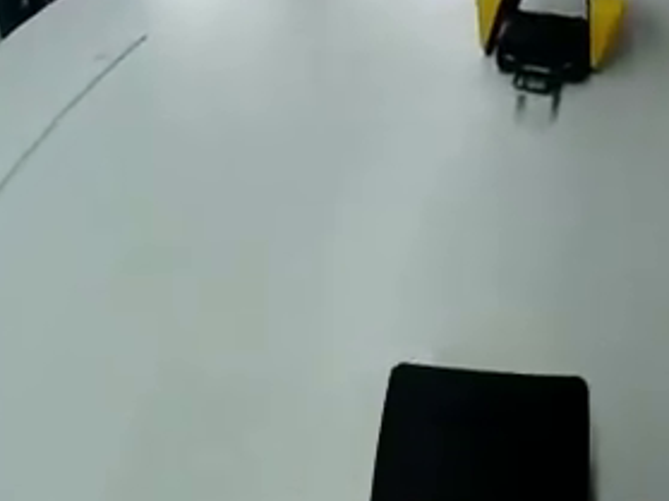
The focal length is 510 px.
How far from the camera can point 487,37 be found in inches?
10.73

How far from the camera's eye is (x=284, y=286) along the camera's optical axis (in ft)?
0.632

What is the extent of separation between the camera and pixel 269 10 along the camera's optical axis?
1.322 feet

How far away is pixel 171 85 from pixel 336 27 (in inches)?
4.88

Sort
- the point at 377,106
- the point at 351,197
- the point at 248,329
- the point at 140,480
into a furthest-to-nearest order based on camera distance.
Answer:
1. the point at 377,106
2. the point at 351,197
3. the point at 248,329
4. the point at 140,480

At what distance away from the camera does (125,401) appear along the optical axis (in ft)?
0.569

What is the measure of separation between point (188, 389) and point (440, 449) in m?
0.105

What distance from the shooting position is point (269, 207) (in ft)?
0.736

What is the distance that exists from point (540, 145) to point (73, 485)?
9.59 inches

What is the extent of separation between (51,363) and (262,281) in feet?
0.340

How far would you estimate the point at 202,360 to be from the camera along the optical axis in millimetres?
178

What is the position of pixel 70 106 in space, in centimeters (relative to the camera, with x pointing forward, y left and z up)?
(36.8, 22.2, 12.0)

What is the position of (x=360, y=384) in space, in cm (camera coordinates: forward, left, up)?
(15.9, -0.8, -4.3)

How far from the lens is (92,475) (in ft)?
0.512

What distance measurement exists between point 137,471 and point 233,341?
58 mm

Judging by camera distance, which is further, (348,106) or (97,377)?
(348,106)

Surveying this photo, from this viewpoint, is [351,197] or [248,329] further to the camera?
[351,197]

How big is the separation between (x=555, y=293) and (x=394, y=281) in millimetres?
58

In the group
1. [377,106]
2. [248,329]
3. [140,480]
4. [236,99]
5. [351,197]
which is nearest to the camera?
[140,480]

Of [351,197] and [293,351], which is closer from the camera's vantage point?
[293,351]

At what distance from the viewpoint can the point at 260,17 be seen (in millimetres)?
395

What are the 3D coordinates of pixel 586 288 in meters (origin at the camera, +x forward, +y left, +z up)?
(0.164, -0.089, -0.013)

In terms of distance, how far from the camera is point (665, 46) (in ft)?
0.902
